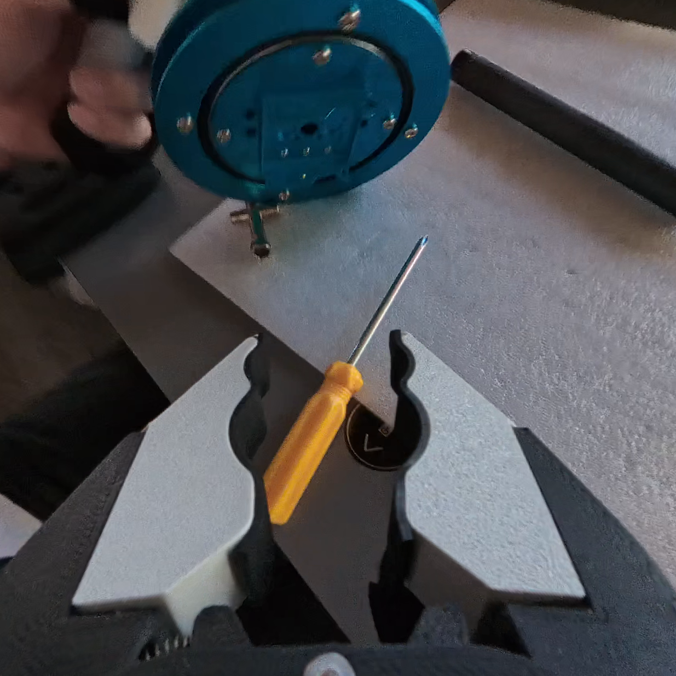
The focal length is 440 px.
Depth reading at the spot at 250,294?
(1) 11.9 cm
(2) 22.8 cm
(3) 6.2 cm
2
Let me know the depth of the spot at 586,384.
(1) 31.3 cm
(2) 55.4 cm
(3) 17.7 cm
(4) 98.1 cm
3
At what distance from the camera does the spot at 533,392 appear?
(1) 26.4 cm
(2) 17.9 cm
2
Camera distance of the spot at 483,12?
(1) 17.9 cm
(2) 31.0 cm
2
delta depth the spot at 44,166 vs the spot at 409,291?
(1) 6.1 cm
(2) 12.9 cm
(3) 27.2 cm
(4) 57.6 cm
1
What's the z-distance of the spot at 310,479 from the camera?
(1) 11.4 cm
(2) 16.8 cm
(3) 7.8 cm
2
Next, the distance between the spot at 250,294 and the spot at 586,384.
(1) 15.9 cm
(2) 6.4 cm
(3) 10.1 cm
1
I want to know how far the spot at 409,291 is from the spot at 310,479.
(1) 10.0 cm
(2) 17.7 cm
1
